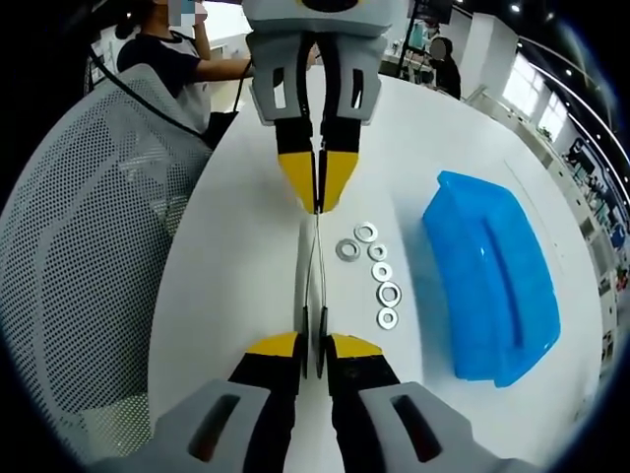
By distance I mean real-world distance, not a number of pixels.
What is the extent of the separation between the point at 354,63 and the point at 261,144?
165mm

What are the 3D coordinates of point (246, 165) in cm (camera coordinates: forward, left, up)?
(20.5, 7.6, 8.1)

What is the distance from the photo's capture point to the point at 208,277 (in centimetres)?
13.7

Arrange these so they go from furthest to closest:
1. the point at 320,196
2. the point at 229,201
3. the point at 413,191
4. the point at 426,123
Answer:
1. the point at 426,123
2. the point at 413,191
3. the point at 229,201
4. the point at 320,196

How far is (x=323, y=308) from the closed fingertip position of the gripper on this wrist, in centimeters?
1.8

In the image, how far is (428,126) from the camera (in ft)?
1.029

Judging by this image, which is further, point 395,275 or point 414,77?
point 414,77

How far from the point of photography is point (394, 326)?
0.424 feet

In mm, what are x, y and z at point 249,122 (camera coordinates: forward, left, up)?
(260, 99, 174)

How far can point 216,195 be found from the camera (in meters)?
0.179

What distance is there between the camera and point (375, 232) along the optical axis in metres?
0.170

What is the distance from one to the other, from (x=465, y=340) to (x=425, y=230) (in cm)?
10.6

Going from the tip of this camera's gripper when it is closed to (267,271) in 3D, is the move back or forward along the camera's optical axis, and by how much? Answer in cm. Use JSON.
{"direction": "forward", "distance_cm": 1.9}

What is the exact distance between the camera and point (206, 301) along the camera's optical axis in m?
0.128

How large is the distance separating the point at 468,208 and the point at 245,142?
0.269 meters

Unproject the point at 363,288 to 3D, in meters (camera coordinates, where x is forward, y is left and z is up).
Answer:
(0.144, -0.033, -0.034)

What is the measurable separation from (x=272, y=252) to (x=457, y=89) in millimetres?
2517

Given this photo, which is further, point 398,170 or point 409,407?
point 398,170

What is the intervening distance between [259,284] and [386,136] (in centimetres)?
26.0

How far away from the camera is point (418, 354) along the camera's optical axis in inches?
4.68

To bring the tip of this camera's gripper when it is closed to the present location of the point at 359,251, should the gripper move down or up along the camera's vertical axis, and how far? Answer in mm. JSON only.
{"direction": "up", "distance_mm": 53}

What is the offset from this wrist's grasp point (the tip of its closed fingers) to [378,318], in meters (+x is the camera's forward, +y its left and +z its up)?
(0.006, -0.038, 0.008)

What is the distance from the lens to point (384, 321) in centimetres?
13.1

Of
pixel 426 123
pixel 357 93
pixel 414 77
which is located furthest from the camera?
pixel 414 77

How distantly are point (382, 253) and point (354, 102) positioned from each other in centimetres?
11.2

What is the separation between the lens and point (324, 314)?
0.413ft
